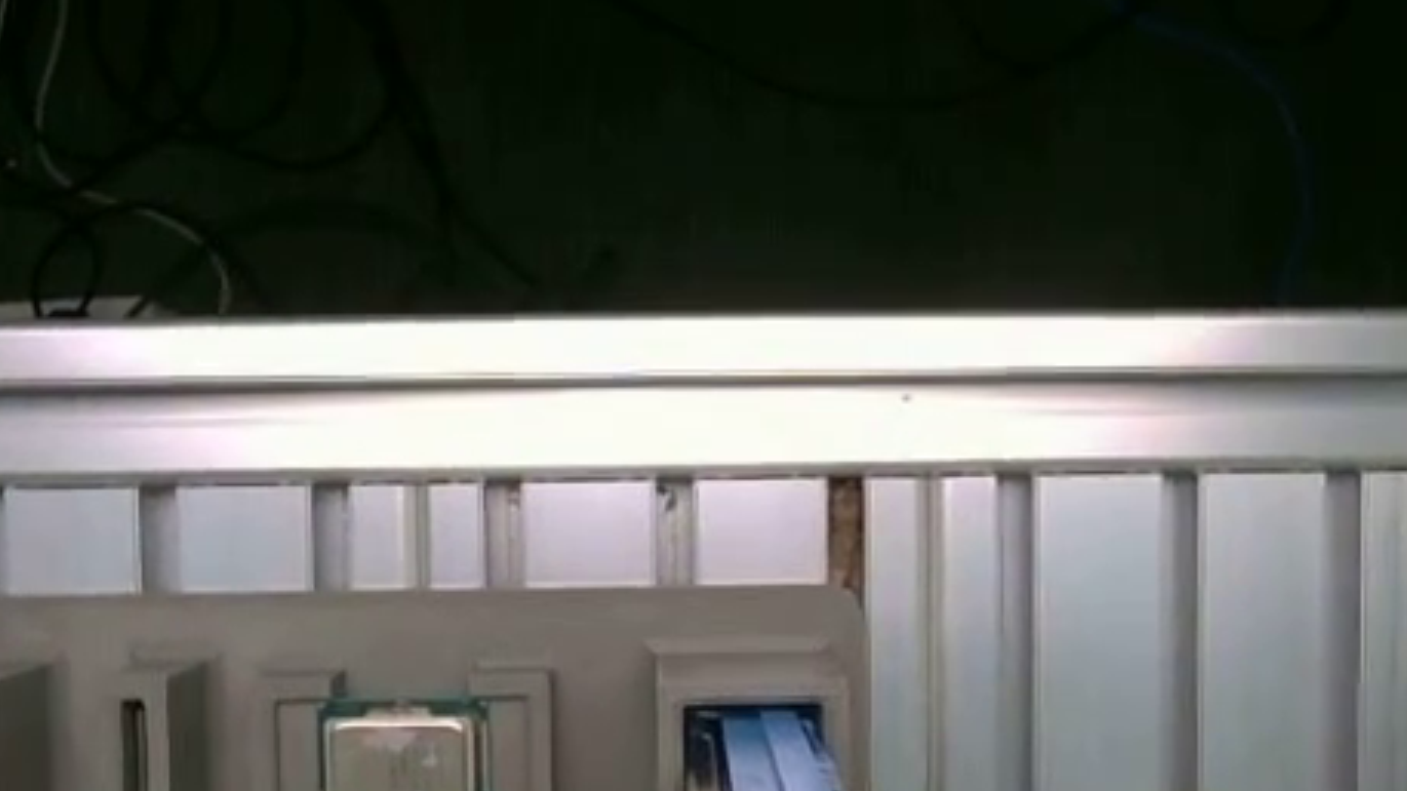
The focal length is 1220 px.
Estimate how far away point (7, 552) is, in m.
0.28
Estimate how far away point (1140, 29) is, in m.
1.11
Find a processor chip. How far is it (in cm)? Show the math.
Position in the image: (398, 761)
Endpoints: (326, 787), (483, 783)
Size in pixels = sqrt((483 - 326)^2 + (787 - 783)^2) = 157 px
Actual size ≈ 3.4 cm
Depth = focal length * actual size / size in pixels = 1220 * 3.4 / 157 = 26.4 cm
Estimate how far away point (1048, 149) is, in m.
1.11
